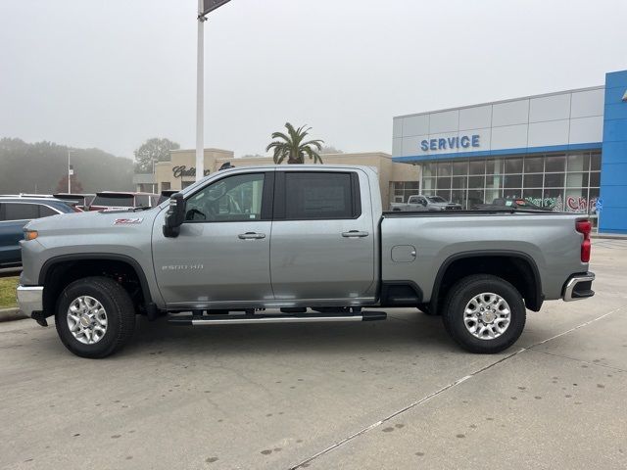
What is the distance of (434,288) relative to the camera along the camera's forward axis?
536 cm

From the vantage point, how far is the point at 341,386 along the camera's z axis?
14.9 feet

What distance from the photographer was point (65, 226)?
522 centimetres

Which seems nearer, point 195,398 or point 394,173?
point 195,398

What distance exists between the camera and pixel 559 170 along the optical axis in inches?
1238

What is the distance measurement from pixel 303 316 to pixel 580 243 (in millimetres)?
2935

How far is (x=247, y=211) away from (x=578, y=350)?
388cm

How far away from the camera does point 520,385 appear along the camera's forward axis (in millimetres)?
4566

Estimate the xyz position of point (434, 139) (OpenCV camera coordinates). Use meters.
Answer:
(8.28, -6.53, 35.72)

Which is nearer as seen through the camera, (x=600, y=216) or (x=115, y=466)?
(x=115, y=466)

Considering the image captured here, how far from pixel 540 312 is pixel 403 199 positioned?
136 ft

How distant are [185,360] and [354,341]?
192 centimetres

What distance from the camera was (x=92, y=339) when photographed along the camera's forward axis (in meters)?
5.28

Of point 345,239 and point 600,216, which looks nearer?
point 345,239

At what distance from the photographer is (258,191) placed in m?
5.37

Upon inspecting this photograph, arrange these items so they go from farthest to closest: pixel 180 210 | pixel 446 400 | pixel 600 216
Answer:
pixel 600 216 > pixel 180 210 > pixel 446 400

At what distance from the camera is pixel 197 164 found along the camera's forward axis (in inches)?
550

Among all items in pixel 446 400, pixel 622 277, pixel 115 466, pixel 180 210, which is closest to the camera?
pixel 115 466

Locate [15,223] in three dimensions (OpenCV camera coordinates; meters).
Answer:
(-5.61, -0.21, 9.82)

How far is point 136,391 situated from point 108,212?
76.0 inches

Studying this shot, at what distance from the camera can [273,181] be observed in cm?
539

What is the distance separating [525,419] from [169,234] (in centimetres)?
349

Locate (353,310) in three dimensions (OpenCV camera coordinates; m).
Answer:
(0.41, 0.79, 5.45)
